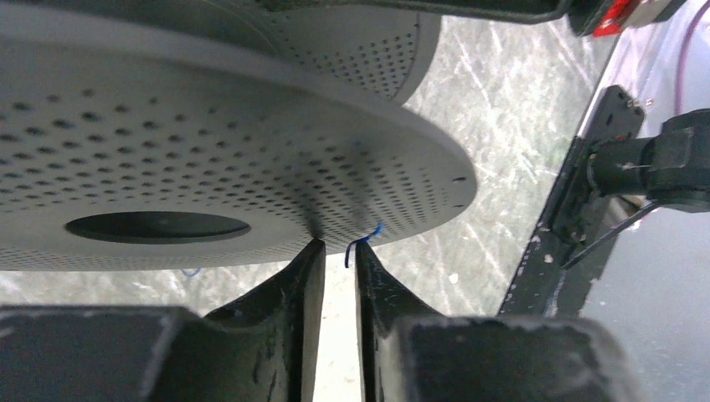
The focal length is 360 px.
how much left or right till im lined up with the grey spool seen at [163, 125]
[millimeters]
17 mm left.
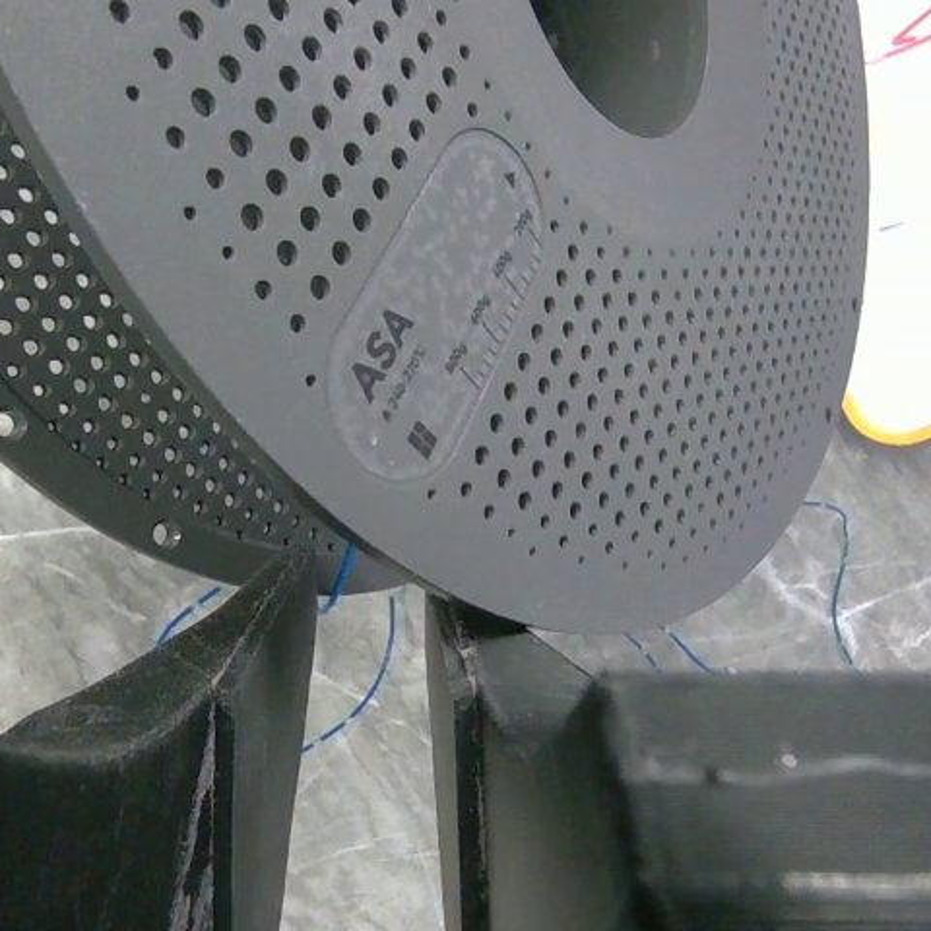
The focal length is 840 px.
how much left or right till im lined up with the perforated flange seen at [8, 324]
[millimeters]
51 mm left.
